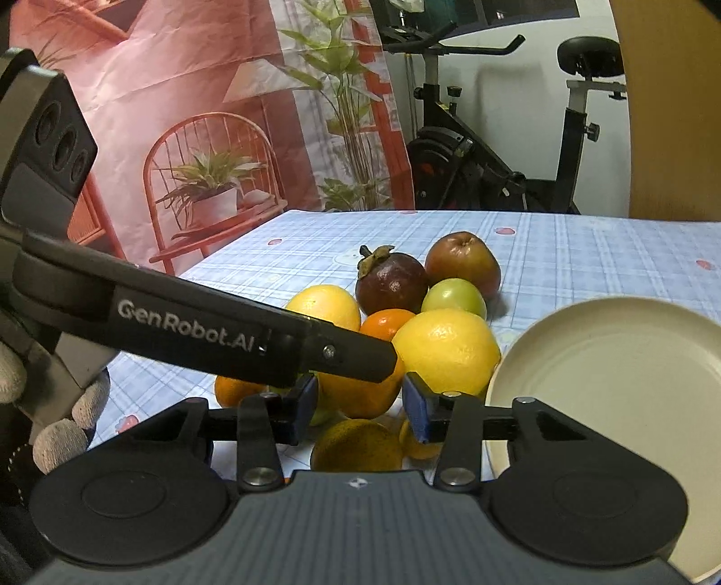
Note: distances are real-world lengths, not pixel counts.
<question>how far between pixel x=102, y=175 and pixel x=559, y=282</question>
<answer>102.9 cm</answer>
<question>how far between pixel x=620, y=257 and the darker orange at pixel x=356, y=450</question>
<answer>32.6 cm</answer>
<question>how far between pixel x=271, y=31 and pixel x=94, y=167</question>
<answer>66.0 cm</answer>
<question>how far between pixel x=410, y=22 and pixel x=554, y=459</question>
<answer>189.1 cm</answer>
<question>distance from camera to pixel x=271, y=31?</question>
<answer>76.8 cm</answer>
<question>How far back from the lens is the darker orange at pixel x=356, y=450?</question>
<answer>12.5 cm</answer>
